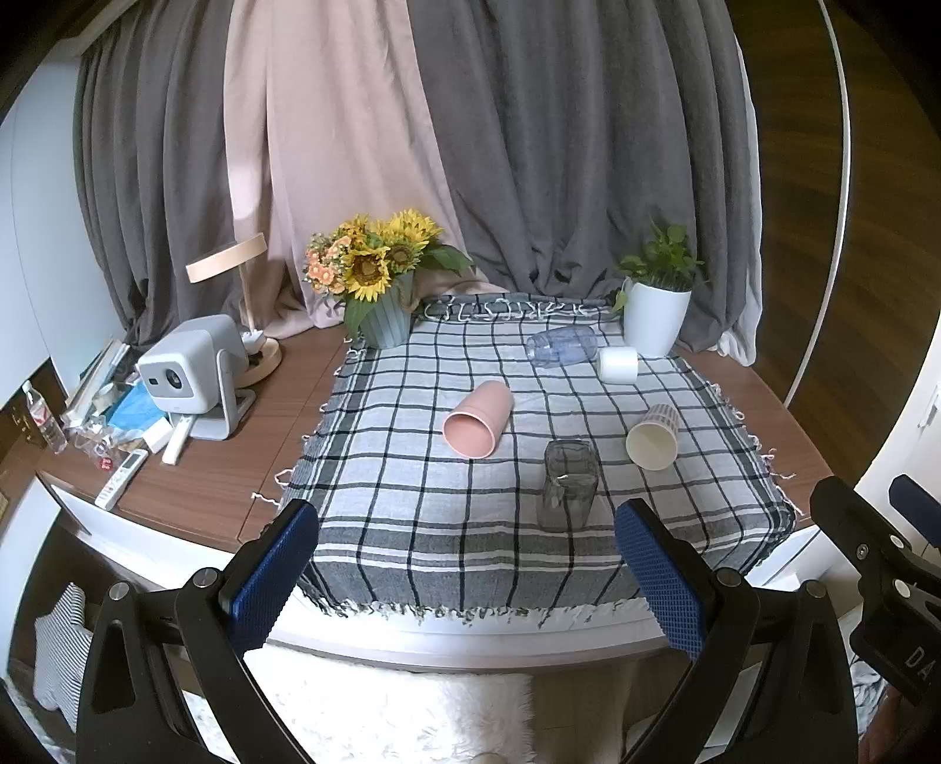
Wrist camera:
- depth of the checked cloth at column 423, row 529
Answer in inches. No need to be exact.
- It's roughly 16 in from the lens.
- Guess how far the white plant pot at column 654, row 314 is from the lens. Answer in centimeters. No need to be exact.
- Roughly 62 cm from the viewpoint.
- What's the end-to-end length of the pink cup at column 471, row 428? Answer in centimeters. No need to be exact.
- 12 cm or so.
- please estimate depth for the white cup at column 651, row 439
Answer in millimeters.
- The white cup at column 651, row 439 sits about 433 mm away.
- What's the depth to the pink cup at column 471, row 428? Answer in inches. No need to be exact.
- That's 19 in.
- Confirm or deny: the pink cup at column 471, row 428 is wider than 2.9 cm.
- Yes
